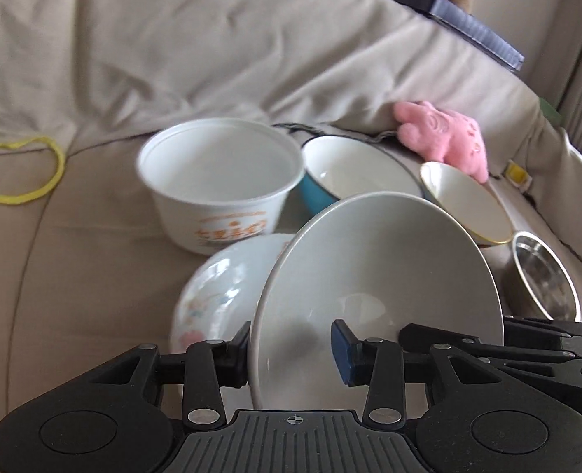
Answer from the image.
how much deeper in the frame is the steel bowl at pixel 544,281 than the spot at pixel 219,293
Answer:
roughly 4.8in
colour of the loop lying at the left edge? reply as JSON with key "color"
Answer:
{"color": "yellow"}
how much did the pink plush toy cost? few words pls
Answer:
Can't tell from a photo.
Of the plain white deep plate at pixel 375,277 and the white plastic tub at pixel 219,186, which has the smaller depth?
Answer:
the plain white deep plate
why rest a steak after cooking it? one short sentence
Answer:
Resting lets the juices settle so less runs out when you cut it.
From where this photo was taken, how far away is the spot at pixel 134,223?
Answer:
roughly 11.4in
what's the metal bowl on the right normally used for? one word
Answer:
Food
